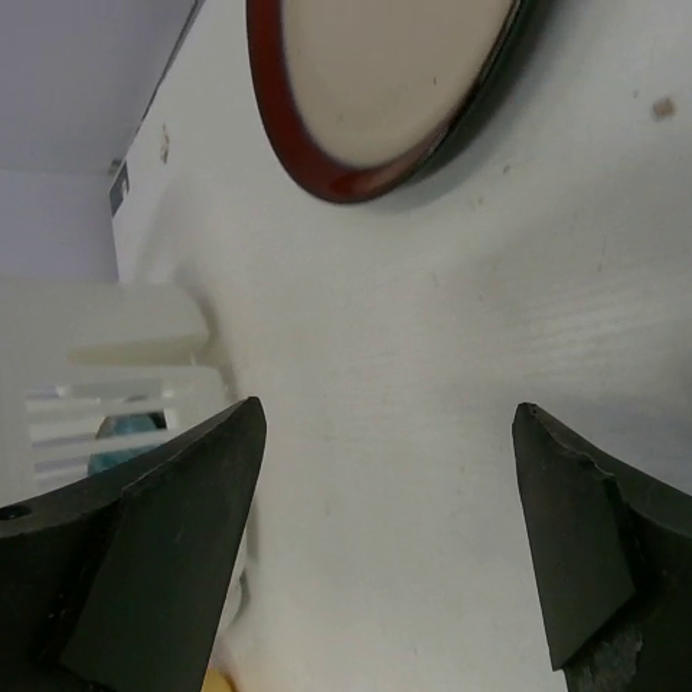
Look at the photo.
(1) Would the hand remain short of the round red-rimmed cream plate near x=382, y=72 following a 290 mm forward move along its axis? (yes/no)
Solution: no
